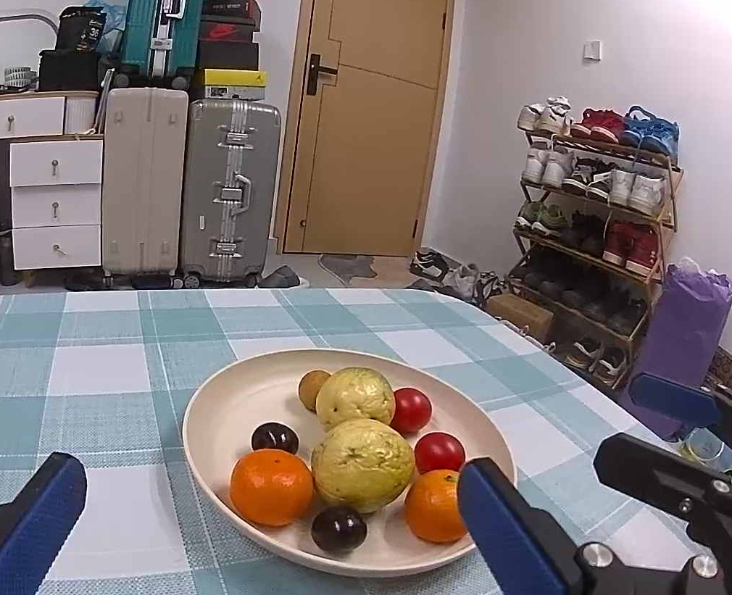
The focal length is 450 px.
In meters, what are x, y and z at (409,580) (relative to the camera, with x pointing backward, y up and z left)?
(-0.200, -0.146, -0.030)

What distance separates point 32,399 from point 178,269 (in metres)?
1.670

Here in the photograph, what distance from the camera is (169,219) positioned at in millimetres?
1685

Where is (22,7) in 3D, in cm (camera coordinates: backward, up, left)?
(-125.2, 140.5, 144.8)

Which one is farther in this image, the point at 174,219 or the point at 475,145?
the point at 475,145

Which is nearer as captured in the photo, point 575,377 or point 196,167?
point 575,377

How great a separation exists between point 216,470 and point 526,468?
9.21 inches

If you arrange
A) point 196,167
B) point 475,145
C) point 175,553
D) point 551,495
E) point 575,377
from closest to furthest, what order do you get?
1. point 175,553
2. point 551,495
3. point 575,377
4. point 196,167
5. point 475,145

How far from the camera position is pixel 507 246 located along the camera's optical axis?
2.516 m

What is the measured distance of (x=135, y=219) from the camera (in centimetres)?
160.9

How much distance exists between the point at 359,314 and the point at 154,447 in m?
0.327

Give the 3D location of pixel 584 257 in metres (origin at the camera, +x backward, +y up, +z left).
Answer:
(-1.789, 0.183, -0.970)

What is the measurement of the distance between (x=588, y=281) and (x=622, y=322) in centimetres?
31.0

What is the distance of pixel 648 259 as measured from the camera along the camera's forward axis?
1580mm

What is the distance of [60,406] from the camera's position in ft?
0.817

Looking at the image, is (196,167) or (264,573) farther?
(196,167)

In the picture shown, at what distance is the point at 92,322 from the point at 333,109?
2.256 meters

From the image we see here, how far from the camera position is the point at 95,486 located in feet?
0.652

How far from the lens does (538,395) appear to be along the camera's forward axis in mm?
442

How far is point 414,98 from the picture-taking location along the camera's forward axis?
2.597 metres

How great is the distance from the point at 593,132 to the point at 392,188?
1.365 metres

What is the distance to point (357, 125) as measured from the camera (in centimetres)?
246.3

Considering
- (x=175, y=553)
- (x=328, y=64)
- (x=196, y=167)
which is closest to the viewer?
(x=175, y=553)
